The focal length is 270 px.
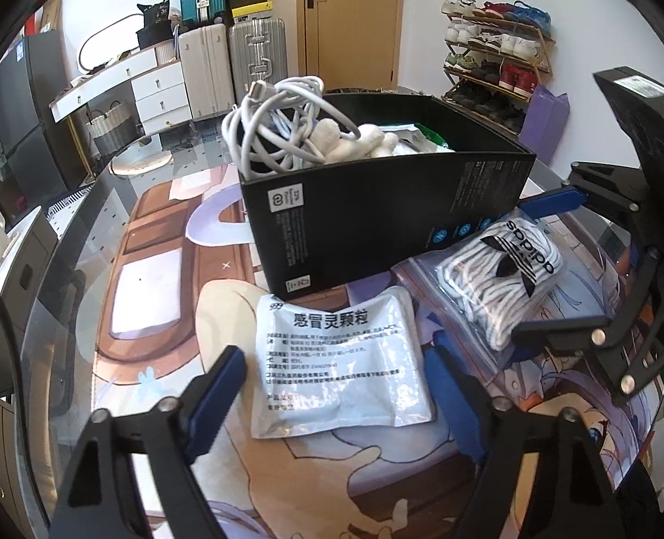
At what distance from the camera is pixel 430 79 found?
1.71 meters

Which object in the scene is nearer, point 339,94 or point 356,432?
point 356,432

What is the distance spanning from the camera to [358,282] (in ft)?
0.50

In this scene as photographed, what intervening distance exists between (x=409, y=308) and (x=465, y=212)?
0.223 feet

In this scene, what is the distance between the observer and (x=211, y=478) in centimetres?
8.1

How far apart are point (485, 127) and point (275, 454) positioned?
23.5 cm

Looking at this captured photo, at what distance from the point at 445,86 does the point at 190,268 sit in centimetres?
226.3

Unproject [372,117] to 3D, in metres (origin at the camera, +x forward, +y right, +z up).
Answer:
(0.192, 0.032, 0.123)

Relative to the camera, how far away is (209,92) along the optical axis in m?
1.27

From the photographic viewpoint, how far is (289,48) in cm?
158.0

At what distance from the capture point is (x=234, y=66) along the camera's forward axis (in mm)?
1214

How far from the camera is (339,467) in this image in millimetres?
88

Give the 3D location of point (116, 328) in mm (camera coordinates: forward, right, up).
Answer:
(126, -136, -36)

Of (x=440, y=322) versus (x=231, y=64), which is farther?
(x=231, y=64)

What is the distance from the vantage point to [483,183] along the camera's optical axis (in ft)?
0.42

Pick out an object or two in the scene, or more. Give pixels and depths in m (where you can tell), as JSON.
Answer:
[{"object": "shoe rack", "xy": [496, 52]}, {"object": "white medicine pouch", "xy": [339, 358], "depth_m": 0.115}, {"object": "white dresser", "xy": [161, 101], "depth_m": 1.179}, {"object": "cartoon-printed mat", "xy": [155, 292], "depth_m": 0.145}, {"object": "black box", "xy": [382, 222], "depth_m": 0.124}, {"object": "round glass table", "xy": [76, 266]}]

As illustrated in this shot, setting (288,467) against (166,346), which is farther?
(166,346)

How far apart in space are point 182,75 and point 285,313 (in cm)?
180.0
